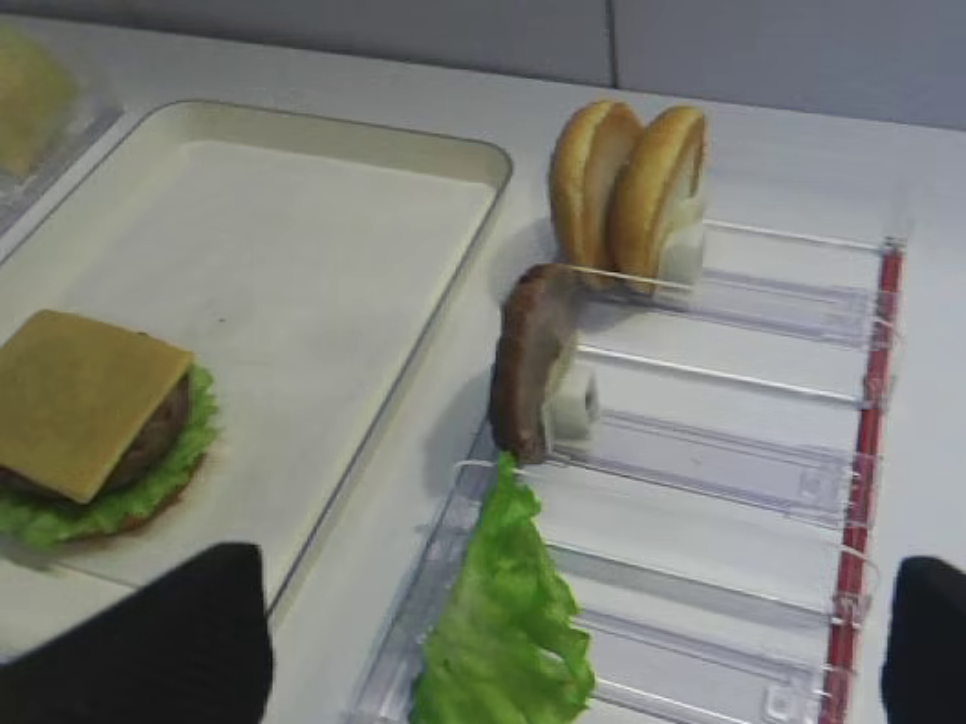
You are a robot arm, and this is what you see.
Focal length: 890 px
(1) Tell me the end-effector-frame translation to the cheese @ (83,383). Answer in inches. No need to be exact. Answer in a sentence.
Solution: The fingertips will meet the cheese @ (83,383) after a gripper-frame move of 9 inches left, 3 inches down and 11 inches forward.
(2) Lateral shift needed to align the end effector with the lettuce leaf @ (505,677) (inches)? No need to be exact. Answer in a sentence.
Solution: For the fingers to line up with the lettuce leaf @ (505,677), the hand should shift 1 inch left.
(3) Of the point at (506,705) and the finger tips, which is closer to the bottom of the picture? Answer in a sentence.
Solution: The point at (506,705) is nearer the bottom of the picture than the finger tips.
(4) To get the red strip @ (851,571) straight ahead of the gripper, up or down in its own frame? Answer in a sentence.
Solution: For pointing at the red strip @ (851,571), the required vertical shift in the gripper frame is down.
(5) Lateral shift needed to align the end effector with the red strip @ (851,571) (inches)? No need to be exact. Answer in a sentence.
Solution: For the fingers to line up with the red strip @ (851,571), the hand should shift 5 inches right.
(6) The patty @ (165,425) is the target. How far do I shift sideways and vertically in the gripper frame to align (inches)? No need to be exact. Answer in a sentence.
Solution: To line the gripper up with the patty @ (165,425) in its own frame, it should move 7 inches left and 3 inches down.
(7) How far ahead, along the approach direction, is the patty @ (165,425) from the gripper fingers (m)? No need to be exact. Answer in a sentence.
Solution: The patty @ (165,425) lies ahead of the gripper tips, along the gripper axis, by 0.27 metres.
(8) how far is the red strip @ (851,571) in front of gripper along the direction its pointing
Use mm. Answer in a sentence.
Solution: Ignoring sideways offset, the red strip @ (851,571) is ahead of the fingertips along the approach axis by 230 millimetres.
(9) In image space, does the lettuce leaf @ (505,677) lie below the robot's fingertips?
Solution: Yes.
